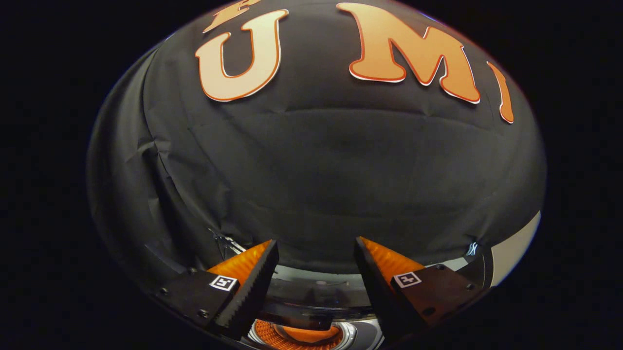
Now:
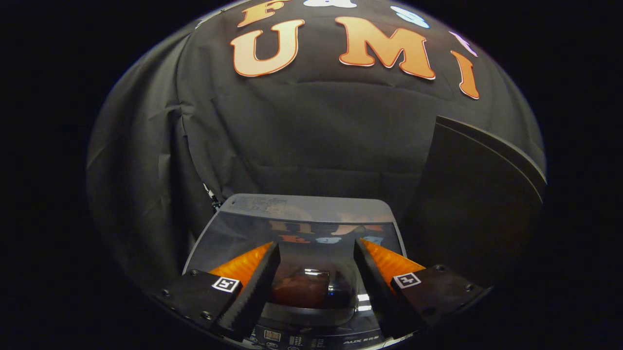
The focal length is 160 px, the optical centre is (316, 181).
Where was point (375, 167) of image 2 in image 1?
[391, 213]
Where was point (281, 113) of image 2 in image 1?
[271, 154]
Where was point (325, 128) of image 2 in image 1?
[330, 173]
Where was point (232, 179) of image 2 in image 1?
[230, 214]
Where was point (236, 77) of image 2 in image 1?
[208, 101]
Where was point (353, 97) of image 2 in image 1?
[371, 133]
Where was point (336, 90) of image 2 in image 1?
[345, 122]
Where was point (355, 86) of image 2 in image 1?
[375, 116]
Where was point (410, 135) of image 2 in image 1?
[438, 179]
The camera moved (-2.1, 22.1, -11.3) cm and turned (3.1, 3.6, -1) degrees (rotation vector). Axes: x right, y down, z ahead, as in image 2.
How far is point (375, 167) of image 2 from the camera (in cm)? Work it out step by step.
In image 1: (391, 213)
Lens distortion: too large to triangulate
Depth ~ 61.2 cm
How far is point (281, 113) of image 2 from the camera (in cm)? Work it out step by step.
In image 1: (271, 154)
Lens distortion: too large to triangulate
Depth ~ 53.3 cm
